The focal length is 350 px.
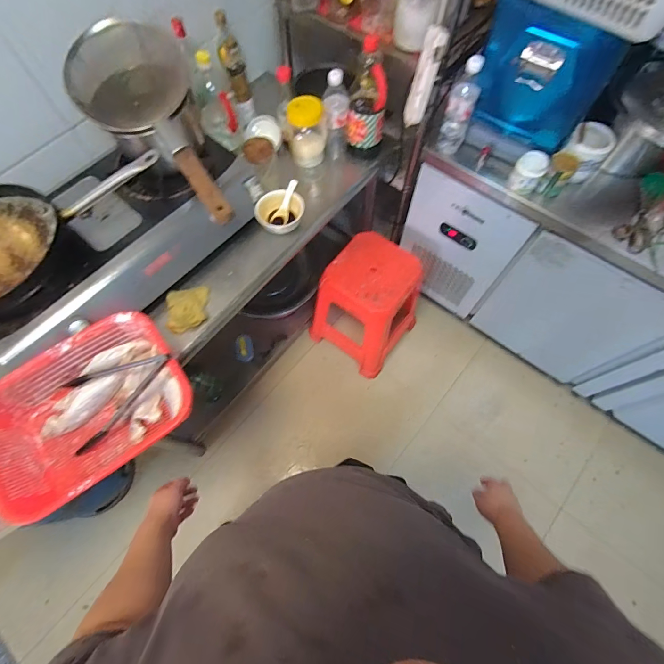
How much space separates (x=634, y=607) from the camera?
1296 mm

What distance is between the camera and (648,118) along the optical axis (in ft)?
2.95

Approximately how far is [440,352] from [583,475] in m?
0.76

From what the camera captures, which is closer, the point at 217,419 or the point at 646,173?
the point at 646,173

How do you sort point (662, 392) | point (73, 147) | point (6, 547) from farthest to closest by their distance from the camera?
point (6, 547) → point (662, 392) → point (73, 147)

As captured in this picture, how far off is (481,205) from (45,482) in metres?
1.29

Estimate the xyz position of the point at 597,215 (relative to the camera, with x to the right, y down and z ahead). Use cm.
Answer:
(80.5, -35.1, 110.1)

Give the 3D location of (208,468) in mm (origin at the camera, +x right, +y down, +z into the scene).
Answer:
(-488, 539, 1370)

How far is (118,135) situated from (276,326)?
0.87 m

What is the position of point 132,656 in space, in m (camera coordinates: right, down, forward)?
(-0.134, 0.218, 0.228)

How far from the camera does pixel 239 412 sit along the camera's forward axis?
1460mm

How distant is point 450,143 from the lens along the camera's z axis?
1011 millimetres

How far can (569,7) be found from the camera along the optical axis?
64.9cm

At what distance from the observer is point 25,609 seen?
123.3 cm

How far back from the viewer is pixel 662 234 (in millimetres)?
929

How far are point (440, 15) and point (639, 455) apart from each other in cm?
166.2

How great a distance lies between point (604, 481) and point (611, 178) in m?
1.16

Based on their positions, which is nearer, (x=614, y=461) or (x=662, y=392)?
(x=662, y=392)

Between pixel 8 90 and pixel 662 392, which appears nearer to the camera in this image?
pixel 8 90

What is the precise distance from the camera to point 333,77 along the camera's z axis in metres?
0.91

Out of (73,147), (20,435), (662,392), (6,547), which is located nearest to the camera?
(20,435)

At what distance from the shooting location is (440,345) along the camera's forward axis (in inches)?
61.76

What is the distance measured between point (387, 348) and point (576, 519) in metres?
1.01
